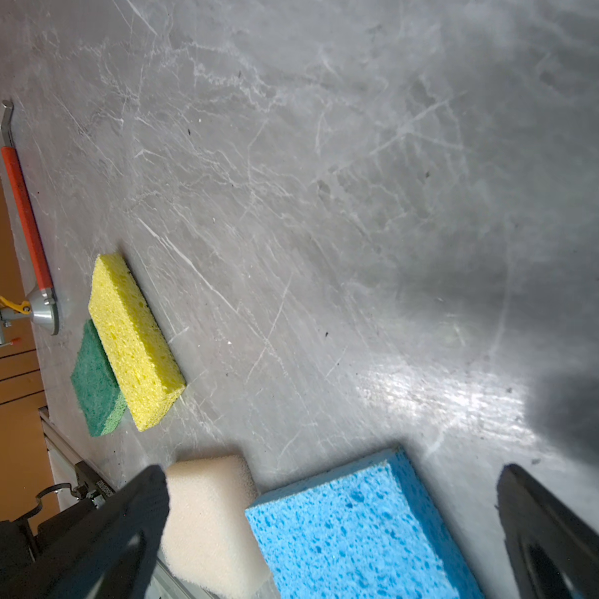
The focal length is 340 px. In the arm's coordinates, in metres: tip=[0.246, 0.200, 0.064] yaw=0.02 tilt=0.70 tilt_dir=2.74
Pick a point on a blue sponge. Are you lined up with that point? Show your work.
Blue sponge: at (350, 533)
Going straight down, the gripper lands at: (416, 404)
Error right in the picture ≈ -0.021 m
Error up in the picture ≈ -0.061 m
Picture right, in the arm's axes = (cos(yaw), sin(yaw)) = (cos(0.02), sin(0.02)) = (1.000, 0.020)
Picture up, in the arm's axes = (-sin(yaw), cos(yaw)) = (-0.020, 1.000)
Move = error right * picture right + error up * picture up = -0.021 * (1.000, 0.020) + (-0.061) * (-0.020, 1.000) = (-0.020, -0.061) m
Goal = tip + move = (0.246, 0.200) + (-0.020, -0.061) = (0.226, 0.139) m
Distance to move = sqrt((-0.020)^2 + (-0.061)^2) = 0.064 m
Lined up (within 0.02 m)? 0.064 >= 0.02, so no
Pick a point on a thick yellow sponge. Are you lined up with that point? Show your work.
Thick yellow sponge: at (148, 373)
Going straight down, the gripper lands at: (416, 404)
Error right in the picture ≈ -0.204 m
Error up in the picture ≈ -0.037 m (as if seen from straight overhead; perspective puts the point's pixel above the landing spot)
Picture right, in the arm's axes = (cos(yaw), sin(yaw)) = (cos(0.02), sin(0.02)) = (1.000, 0.020)
Picture up, in the arm's axes = (-sin(yaw), cos(yaw)) = (-0.020, 1.000)
Move = error right * picture right + error up * picture up = -0.204 * (1.000, 0.020) + (-0.037) * (-0.020, 1.000) = (-0.203, -0.041) m
Goal = tip + move = (0.246, 0.200) + (-0.203, -0.041) = (0.043, 0.159) m
Distance to move = sqrt((-0.203)^2 + (-0.041)^2) = 0.207 m
Lined up (within 0.02 m)? 0.207 >= 0.02, so no
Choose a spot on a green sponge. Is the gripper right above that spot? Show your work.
Green sponge: at (101, 398)
Going straight down, the gripper lands at: (416, 404)
Error right in the picture ≈ -0.302 m
Error up in the picture ≈ -0.086 m
Picture right, in the arm's axes = (cos(yaw), sin(yaw)) = (cos(0.02), sin(0.02)) = (1.000, 0.020)
Picture up, in the arm's axes = (-sin(yaw), cos(yaw)) = (-0.020, 1.000)
Move = error right * picture right + error up * picture up = -0.302 * (1.000, 0.020) + (-0.086) * (-0.020, 1.000) = (-0.300, -0.092) m
Goal = tip + move = (0.246, 0.200) + (-0.300, -0.092) = (-0.054, 0.108) m
Distance to move = sqrt((-0.300)^2 + (-0.092)^2) = 0.314 m
Lined up (within 0.02 m)? 0.314 >= 0.02, so no
